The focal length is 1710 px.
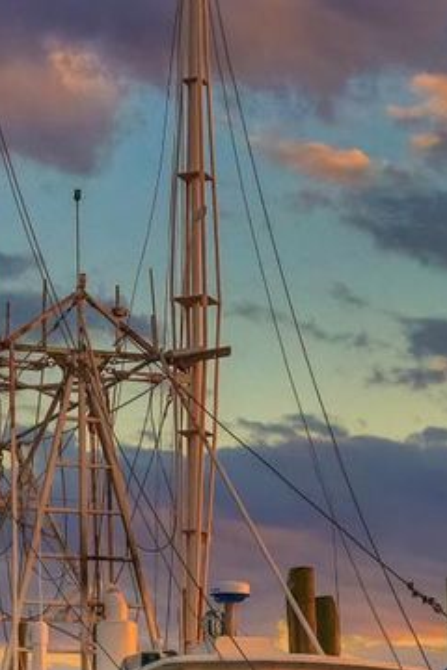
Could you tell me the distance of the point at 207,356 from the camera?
98.4 feet

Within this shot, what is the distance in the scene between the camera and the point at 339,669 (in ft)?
78.0

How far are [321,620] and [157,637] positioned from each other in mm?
7066

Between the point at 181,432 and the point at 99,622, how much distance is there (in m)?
5.52

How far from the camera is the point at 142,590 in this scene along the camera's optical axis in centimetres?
2814

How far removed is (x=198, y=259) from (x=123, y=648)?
353 inches

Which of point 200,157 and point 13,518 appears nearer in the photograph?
point 13,518

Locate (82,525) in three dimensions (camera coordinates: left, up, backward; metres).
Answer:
(2.37, -3.22, -28.65)

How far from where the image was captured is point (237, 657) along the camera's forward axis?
904 inches

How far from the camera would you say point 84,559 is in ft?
93.1

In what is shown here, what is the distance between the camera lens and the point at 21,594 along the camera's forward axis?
26.2m

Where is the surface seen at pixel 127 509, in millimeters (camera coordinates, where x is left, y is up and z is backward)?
(1607, -2920, -28536)

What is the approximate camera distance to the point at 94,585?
96.6 ft

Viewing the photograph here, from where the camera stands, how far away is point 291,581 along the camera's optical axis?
1312 inches

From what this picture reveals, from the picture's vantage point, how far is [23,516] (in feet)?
98.4

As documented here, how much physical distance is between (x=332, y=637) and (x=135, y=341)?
746cm

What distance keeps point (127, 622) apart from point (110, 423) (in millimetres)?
4605

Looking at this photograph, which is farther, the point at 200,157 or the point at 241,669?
the point at 200,157

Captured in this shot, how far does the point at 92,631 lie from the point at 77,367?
4463mm

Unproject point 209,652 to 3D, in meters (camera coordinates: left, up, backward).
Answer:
(0.19, -4.34, -23.18)
